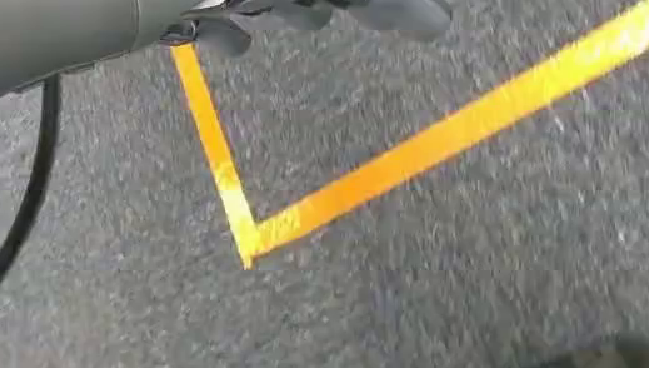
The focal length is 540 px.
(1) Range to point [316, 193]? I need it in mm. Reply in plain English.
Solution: Along the camera's viewing axis, point [316, 193] is 704 mm out.
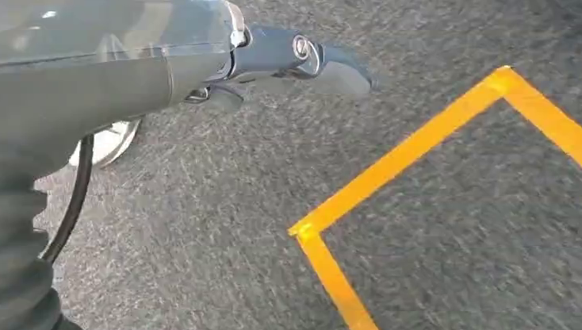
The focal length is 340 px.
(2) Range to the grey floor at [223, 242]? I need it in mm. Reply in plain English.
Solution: Along the camera's viewing axis, the grey floor at [223, 242] is 724 mm out.
